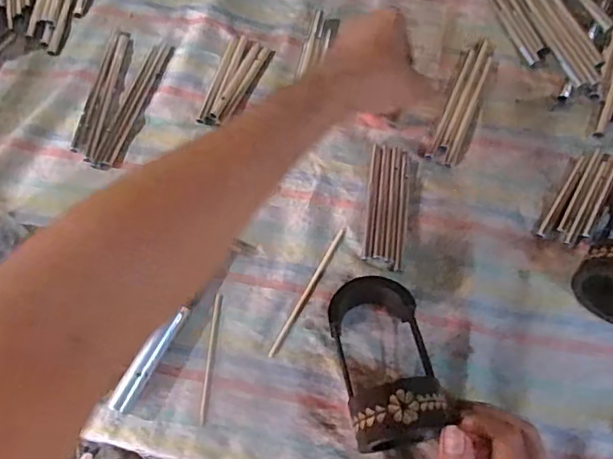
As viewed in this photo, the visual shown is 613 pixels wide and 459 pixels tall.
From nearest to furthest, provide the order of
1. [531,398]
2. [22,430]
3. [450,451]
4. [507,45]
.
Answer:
1. [22,430]
2. [450,451]
3. [531,398]
4. [507,45]

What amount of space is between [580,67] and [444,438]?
14.54 inches

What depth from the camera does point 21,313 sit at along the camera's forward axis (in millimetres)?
232

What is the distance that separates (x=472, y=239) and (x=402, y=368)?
124 mm

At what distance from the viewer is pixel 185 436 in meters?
0.403

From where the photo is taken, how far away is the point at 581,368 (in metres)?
0.415

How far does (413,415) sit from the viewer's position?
1.119 ft

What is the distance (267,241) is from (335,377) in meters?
0.128

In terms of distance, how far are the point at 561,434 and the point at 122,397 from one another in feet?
1.090

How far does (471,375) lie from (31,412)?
0.312 metres

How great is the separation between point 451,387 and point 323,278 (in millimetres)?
134

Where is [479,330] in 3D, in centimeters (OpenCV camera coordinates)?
(13.9, 8.1, 42.5)

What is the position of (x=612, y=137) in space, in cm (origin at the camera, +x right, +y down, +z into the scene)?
(27.8, -8.4, 47.8)

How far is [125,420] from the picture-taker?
40.0cm

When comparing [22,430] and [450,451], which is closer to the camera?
[22,430]

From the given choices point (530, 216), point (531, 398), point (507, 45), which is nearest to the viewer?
point (531, 398)

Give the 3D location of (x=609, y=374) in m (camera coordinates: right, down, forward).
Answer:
(0.236, 0.113, 0.410)

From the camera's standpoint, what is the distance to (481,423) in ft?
1.143

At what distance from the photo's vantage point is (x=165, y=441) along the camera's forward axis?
1.306ft

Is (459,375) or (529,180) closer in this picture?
(459,375)

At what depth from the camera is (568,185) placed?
18.33 inches

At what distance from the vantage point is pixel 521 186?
1.536ft

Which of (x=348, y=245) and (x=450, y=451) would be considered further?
(x=348, y=245)
